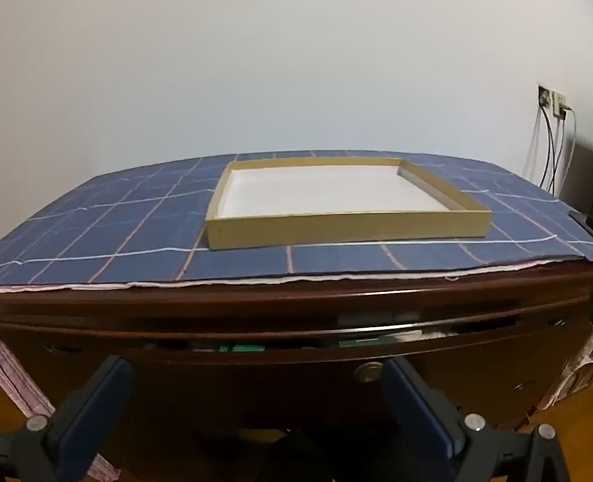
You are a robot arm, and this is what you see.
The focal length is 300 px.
From the camera, how far is the spot at pixel x=75, y=55? Round it. Answer: 56 centimetres
Please tell me the depth of the spot at pixel x=356, y=142 as seen from the camera. Round it. Answer: 75 centimetres
Any idea how far the spot at pixel x=311, y=75 is from the spot at pixel x=318, y=187? Round it. Answer: 41 centimetres
Let me know whether the spot at pixel x=20, y=234 is farther from the camera than 20 centimetres. Answer: yes
What's the z-distance of the spot at pixel x=311, y=75 from the camera? Round it. Answer: 67 centimetres
How far is the spot at pixel x=474, y=166 from where the picture was taken? Round it. Answer: 68 centimetres
Say the depth of the spot at pixel x=318, y=187. Round it. Answer: 44 centimetres
